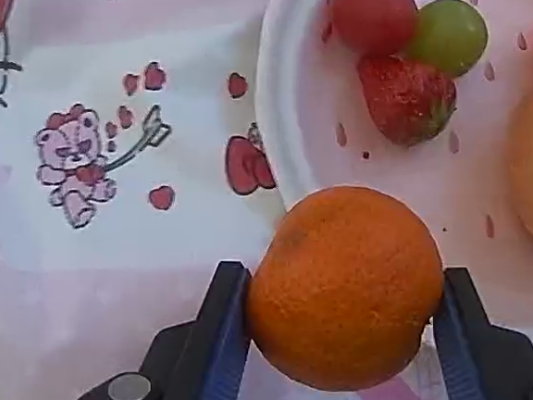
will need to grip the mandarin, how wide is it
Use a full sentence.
The real width of the mandarin is roughly 1.3 inches.
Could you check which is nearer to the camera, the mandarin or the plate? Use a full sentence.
Of the plate and the mandarin, the one nearer the lens is the mandarin.
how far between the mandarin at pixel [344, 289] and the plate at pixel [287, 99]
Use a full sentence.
The distance from the mandarin to the plate is 4.1 inches.
